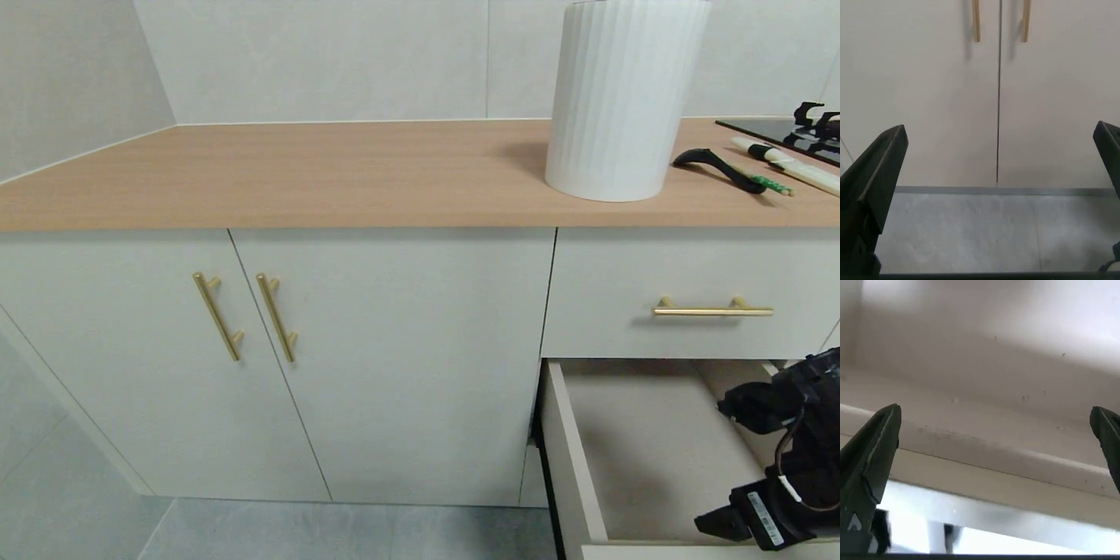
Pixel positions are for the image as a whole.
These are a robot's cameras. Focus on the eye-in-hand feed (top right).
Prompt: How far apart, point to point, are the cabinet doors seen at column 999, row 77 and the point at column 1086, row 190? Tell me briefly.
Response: About 20.4 inches apart.

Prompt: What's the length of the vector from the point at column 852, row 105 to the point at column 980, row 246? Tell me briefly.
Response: It comes to 19.5 inches.

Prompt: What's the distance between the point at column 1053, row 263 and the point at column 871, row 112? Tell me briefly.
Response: I get 23.5 inches.

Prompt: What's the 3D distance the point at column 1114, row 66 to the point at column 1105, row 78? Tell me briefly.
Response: 1.1 inches or so.

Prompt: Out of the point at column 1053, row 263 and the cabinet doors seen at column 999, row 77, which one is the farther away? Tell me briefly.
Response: The point at column 1053, row 263 is the farther one.

